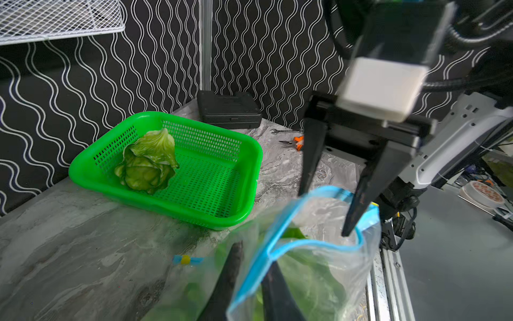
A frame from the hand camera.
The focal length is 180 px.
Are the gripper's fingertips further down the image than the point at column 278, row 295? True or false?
false
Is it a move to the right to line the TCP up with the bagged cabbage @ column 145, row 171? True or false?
false
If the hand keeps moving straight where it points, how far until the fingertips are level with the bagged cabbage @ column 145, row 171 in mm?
267 mm
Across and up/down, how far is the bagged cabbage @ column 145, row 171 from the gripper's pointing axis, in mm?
233 mm left, then 122 mm down
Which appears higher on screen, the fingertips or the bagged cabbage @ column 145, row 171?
the bagged cabbage @ column 145, row 171
